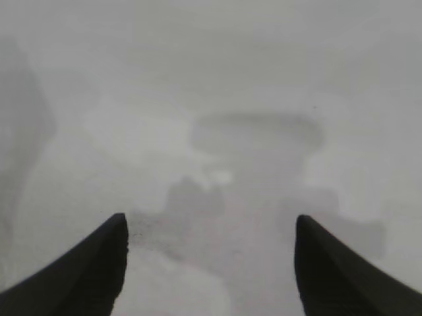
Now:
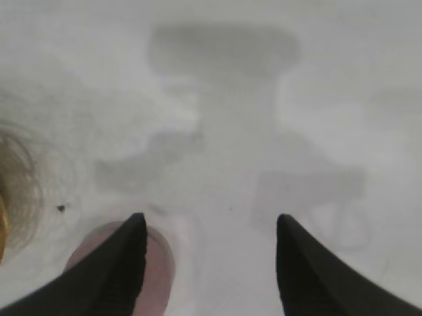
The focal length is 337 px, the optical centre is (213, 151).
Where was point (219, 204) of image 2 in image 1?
out of view
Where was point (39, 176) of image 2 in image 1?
hidden
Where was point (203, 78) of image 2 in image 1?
[244, 202]
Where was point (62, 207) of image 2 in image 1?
out of view
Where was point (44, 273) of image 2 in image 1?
out of view
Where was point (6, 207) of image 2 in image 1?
out of view
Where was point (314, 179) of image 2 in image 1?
hidden
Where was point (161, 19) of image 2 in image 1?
[206, 155]
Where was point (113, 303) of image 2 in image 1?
on the gripper
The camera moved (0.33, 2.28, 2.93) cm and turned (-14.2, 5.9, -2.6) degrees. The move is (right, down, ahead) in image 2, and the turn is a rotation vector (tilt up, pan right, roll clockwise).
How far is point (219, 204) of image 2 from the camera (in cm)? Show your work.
Match in image 1: out of view, so can't triangulate
Depth by eye ≈ 22.2 cm
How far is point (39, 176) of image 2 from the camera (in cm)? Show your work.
Match in image 1: hidden, so can't triangulate
Depth by eye ≈ 22.3 cm
